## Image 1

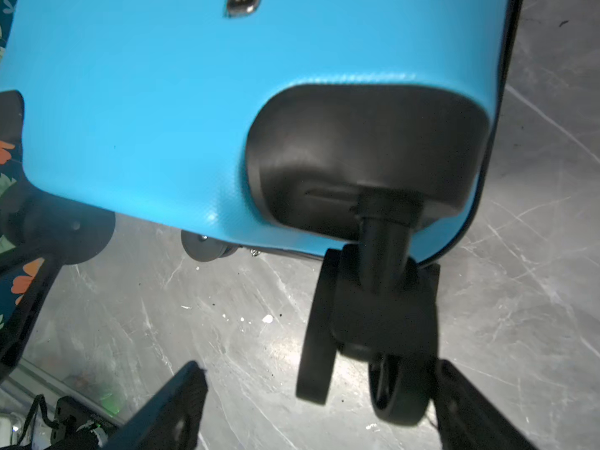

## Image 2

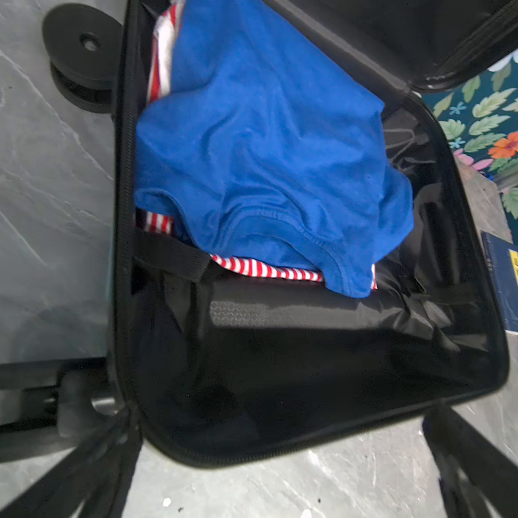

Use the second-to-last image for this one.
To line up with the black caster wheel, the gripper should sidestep right.
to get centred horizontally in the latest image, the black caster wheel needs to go right.
